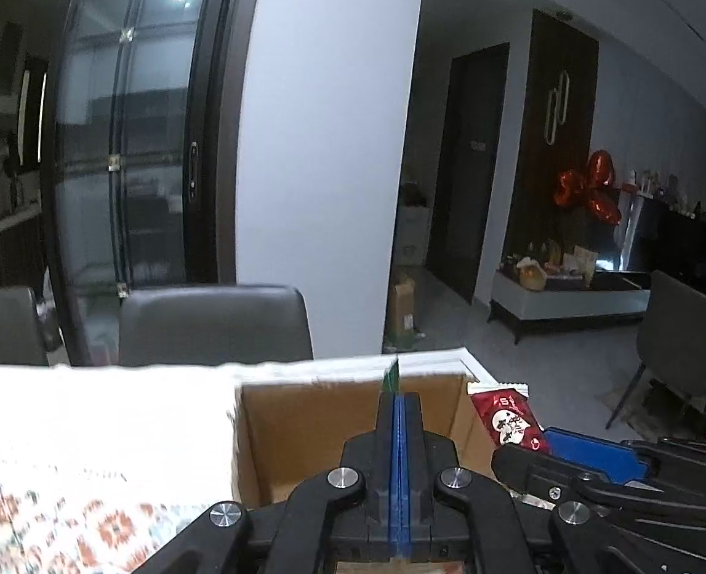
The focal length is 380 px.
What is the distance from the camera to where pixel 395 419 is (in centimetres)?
11.0

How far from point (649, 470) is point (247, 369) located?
600 mm

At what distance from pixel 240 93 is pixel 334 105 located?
0.329m

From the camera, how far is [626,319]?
260.5 cm

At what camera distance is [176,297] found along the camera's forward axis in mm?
654

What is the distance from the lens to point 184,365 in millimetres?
639

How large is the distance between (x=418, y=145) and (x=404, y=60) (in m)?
2.414

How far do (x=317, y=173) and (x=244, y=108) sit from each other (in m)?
0.352

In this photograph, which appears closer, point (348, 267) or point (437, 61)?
point (348, 267)

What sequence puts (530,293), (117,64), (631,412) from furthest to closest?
1. (530,293)
2. (631,412)
3. (117,64)

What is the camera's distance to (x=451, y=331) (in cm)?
242.6

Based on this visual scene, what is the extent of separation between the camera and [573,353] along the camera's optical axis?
218.8 centimetres

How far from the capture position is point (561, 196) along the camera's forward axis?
2281mm

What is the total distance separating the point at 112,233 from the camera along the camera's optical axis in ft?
4.202

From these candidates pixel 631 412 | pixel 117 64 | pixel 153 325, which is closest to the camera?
pixel 153 325

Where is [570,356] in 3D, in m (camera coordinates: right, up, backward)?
(1.421, -0.448, -2.166)

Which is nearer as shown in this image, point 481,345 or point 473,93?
point 481,345

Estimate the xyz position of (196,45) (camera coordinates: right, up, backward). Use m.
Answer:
(-0.593, 0.875, -1.088)

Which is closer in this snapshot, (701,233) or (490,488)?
(490,488)

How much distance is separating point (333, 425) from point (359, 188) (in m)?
1.107

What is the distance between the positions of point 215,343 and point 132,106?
1.088 meters

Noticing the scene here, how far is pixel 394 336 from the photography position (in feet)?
5.409

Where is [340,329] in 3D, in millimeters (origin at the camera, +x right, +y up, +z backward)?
(-54, -173, -1537)
